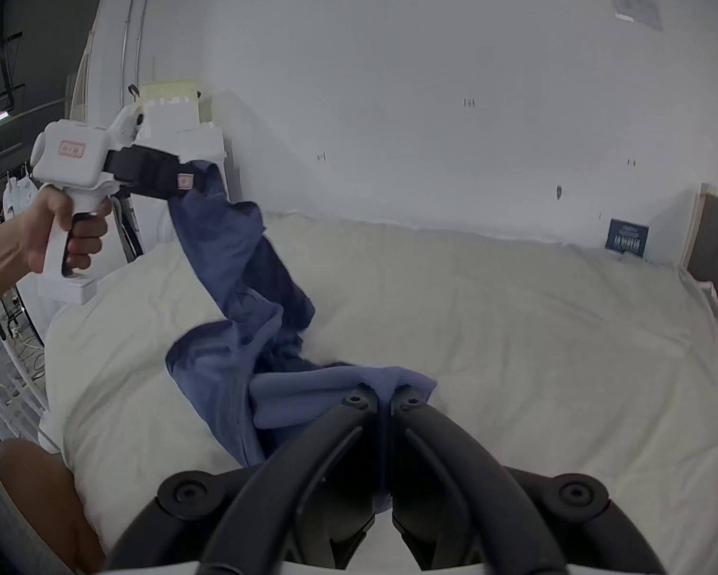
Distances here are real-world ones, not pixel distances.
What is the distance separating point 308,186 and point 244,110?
0.633 metres

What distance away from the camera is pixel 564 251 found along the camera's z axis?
664 mm

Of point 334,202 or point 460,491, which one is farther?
point 334,202

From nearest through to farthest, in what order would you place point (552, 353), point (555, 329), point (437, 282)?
point (552, 353), point (555, 329), point (437, 282)

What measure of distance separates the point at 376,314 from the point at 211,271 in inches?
12.05

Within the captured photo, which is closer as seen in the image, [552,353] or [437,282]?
[552,353]

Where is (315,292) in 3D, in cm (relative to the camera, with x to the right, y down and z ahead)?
(-9.4, 1.1, 57.6)

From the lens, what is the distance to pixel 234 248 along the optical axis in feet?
0.876

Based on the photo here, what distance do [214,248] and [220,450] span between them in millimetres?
244

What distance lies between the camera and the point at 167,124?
3.066ft

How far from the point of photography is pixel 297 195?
4.150 ft

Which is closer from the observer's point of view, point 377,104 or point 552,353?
point 552,353

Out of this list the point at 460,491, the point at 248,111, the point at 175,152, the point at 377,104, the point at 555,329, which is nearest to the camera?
the point at 460,491

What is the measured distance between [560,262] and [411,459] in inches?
29.68

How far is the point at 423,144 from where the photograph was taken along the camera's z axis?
0.876 meters

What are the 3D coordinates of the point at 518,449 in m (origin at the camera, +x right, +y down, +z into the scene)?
(0.176, 0.191, 0.238)

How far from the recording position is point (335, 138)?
3.392 feet

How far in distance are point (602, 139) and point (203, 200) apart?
107.6 cm

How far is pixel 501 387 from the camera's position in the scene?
1.041ft

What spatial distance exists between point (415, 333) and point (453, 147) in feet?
2.394

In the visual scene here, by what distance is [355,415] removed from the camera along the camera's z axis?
0.083 m

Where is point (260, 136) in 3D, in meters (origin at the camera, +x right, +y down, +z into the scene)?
(-0.535, -0.775, 1.222)

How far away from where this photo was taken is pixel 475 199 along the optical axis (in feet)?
2.875
